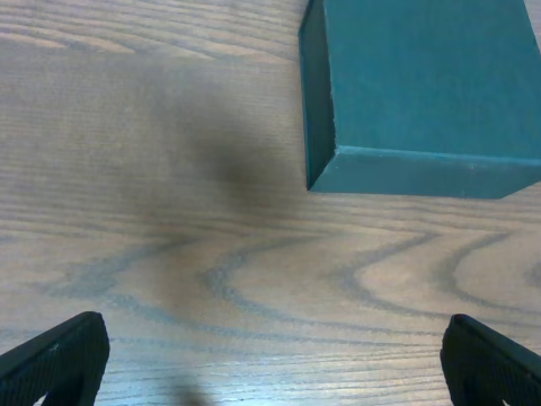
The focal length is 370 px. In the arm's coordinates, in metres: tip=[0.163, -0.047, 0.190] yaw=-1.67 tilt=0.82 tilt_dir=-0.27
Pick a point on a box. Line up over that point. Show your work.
Box: pixel (433, 122)
Going straight down, the gripper lands at: (220, 333)
Error right in the image ≈ 0.148 m
Error up in the image ≈ 0.154 m
Image right, in the arm's axes = (cos(yaw), sin(yaw)) = (cos(-1.67), sin(-1.67)) = (-0.099, -0.995)
Image up, in the arm's axes = (-sin(yaw), cos(yaw)) = (0.995, -0.099)
Move = error right × image right + error up × image up = 0.148 × (-0.099, -0.995) + 0.154 × (0.995, -0.099) = (0.139, -0.163) m
Goal = tip + move = (0.163, -0.047) + (0.139, -0.163) = (0.302, -0.210) m
Distance to move = √(0.139² + (-0.163)²) = 0.214 m
Lined up already (within 0.02 m)? 0.214 ≥ 0.02, so no
